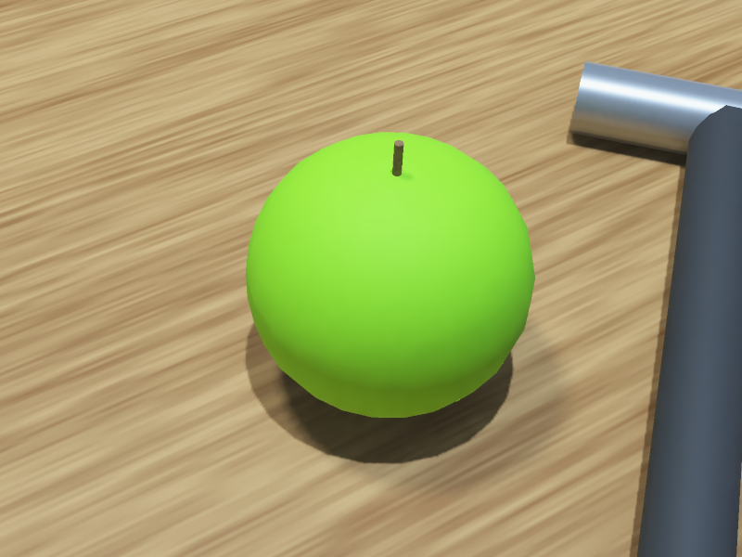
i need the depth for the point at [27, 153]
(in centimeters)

Roughly 42.3 cm from the viewpoint.

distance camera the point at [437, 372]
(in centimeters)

Estimated at 30.4 cm.

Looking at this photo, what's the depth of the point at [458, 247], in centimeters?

The point at [458, 247] sits about 29.7 cm away.

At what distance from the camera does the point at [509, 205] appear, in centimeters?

About 31.8 cm from the camera.

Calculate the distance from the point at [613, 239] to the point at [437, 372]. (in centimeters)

They're about 12.5 cm apart.

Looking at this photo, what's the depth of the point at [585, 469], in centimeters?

It's about 33.4 cm away.

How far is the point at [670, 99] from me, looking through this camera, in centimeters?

The depth is 41.9 cm.

